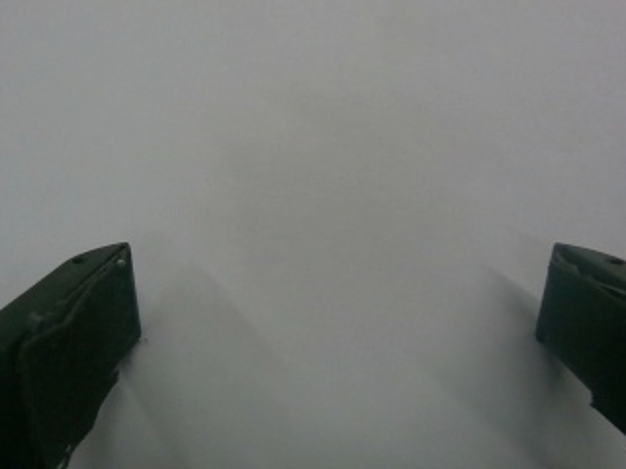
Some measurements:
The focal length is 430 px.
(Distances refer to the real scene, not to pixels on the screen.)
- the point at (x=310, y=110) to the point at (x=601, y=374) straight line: 10.5 cm
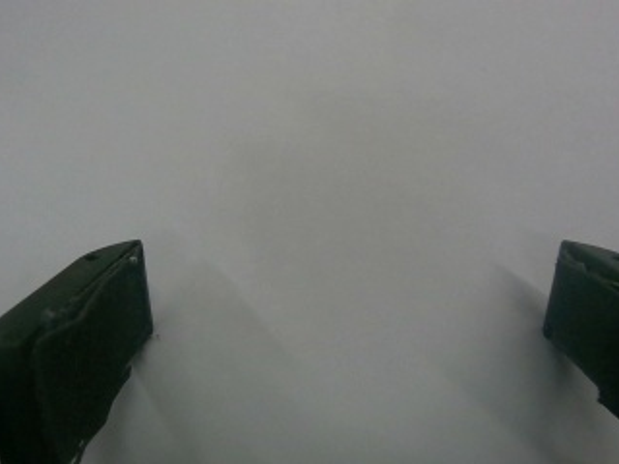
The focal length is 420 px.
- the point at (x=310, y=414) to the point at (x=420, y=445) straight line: 2.7 cm
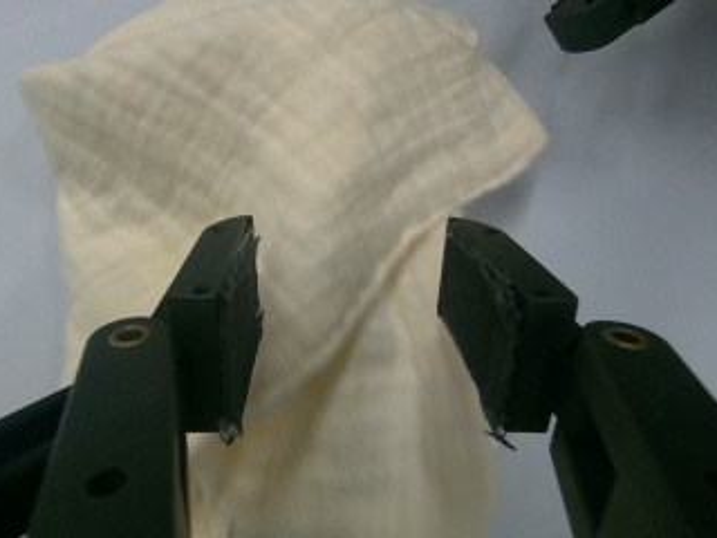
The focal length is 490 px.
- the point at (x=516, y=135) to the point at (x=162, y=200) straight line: 10.0 cm
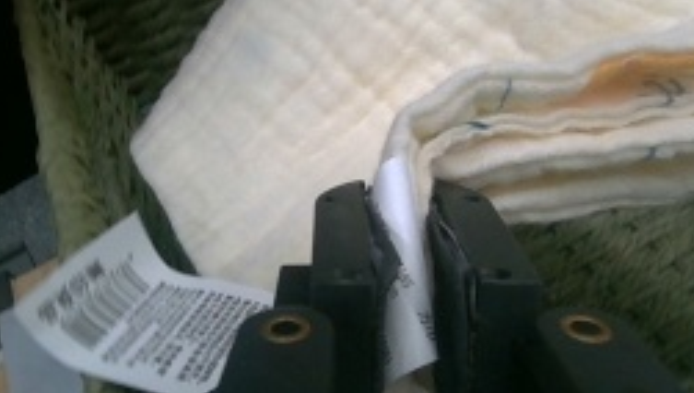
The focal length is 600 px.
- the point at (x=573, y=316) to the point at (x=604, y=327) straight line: 0.4 cm
